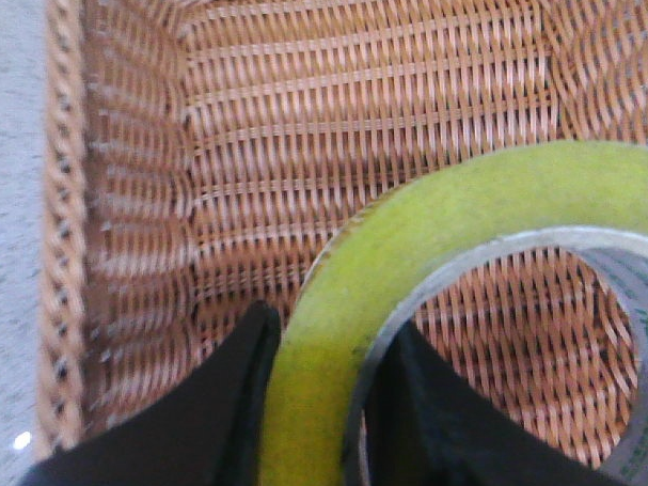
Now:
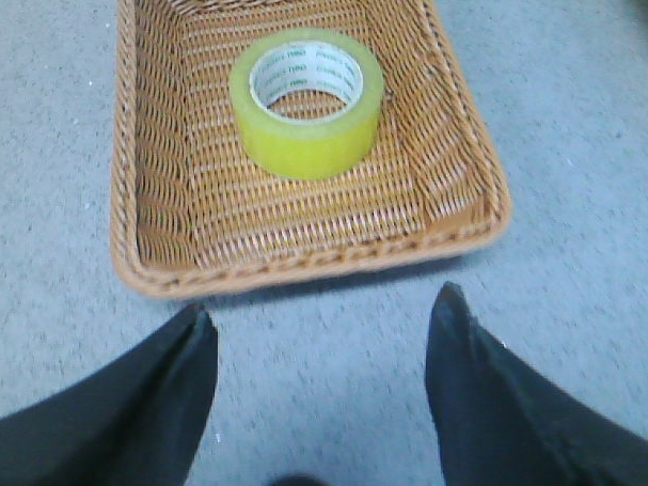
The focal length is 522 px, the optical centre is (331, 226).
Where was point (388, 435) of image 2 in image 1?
out of view
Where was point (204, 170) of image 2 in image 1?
hidden
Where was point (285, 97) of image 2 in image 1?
hidden
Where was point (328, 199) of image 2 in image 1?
hidden
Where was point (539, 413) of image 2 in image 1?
on the gripper
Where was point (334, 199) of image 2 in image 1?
hidden
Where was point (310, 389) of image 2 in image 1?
out of view
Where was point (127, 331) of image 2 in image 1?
out of view
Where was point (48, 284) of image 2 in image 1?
out of view
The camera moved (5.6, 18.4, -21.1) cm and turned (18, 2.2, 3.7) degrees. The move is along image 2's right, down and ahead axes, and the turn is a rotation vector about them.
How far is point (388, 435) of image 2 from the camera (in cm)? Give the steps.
Match in image 1: out of view, so can't triangulate
Estimated depth ≈ 31.7 cm
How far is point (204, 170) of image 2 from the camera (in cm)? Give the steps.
Match in image 1: hidden, so can't triangulate
Estimated depth ≈ 40.1 cm
